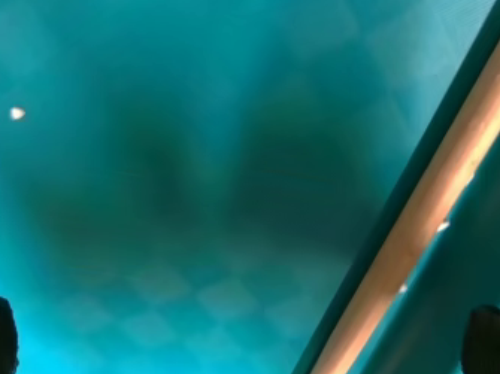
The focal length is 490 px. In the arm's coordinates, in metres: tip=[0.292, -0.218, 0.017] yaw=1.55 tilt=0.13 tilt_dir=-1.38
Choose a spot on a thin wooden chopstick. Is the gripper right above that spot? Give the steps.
Thin wooden chopstick: pixel (479, 139)
Spot straight below the gripper: (249, 255)
Gap right in the picture ≈ 0.043 m
Gap up in the picture ≈ 0.035 m
Picture right, in the arm's axes = (cos(yaw), sin(yaw)) = (cos(1.55), sin(1.55)) = (0.021, 1.000)
Picture up, in the arm's axes = (-sin(yaw), cos(yaw)) = (-1.000, 0.021)
Move = gap right × picture right + gap up × picture up = 0.043 × (0.021, 1.000) + 0.035 × (-1.000, 0.021) = (-0.034, 0.044) m
New position = tip + move = (0.292, -0.218) + (-0.034, 0.044) = (0.258, -0.174) m
Length of the move = √((-0.034)² + 0.044²) = 0.056 m
Lined up (within 0.02 m)? 0.056 ≥ 0.02, so no
